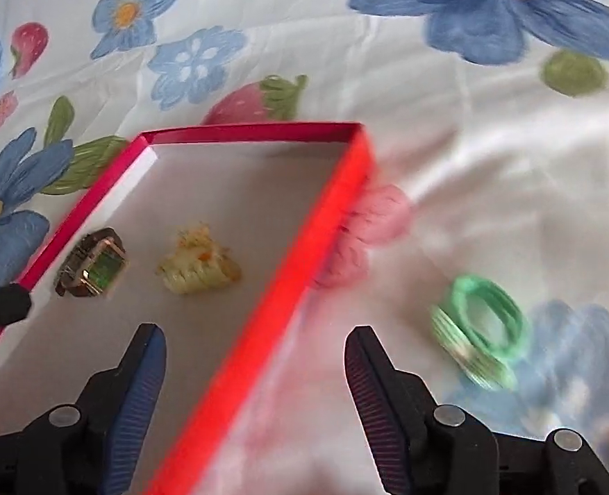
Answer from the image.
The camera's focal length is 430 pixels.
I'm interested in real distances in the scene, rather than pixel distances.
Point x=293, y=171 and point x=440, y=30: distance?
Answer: Best guess: 0.173 m.
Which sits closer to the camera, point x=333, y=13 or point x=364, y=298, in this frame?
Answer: Looks like point x=364, y=298.
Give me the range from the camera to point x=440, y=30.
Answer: Roughly 0.298 m from the viewpoint.
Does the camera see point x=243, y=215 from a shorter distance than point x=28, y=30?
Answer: yep
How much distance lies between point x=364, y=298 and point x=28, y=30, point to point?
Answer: I get 0.670 m.
